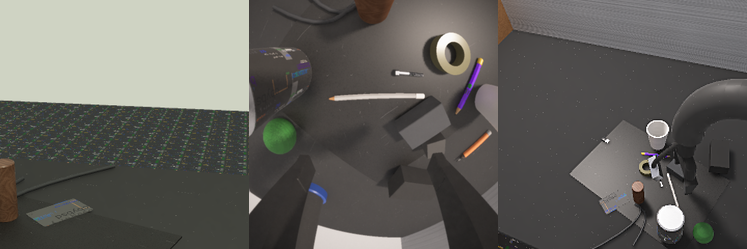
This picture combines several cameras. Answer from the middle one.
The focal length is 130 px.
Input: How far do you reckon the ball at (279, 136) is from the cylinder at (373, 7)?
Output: roughly 18.1 cm
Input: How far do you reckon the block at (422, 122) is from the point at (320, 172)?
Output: roughly 22.5 cm
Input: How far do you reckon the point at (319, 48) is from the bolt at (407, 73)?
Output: roughly 11.5 cm
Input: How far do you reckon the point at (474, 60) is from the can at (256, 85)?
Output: roughly 25.4 cm
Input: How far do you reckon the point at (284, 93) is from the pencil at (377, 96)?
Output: roughly 10.9 cm
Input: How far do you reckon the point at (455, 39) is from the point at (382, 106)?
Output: roughly 13.4 cm
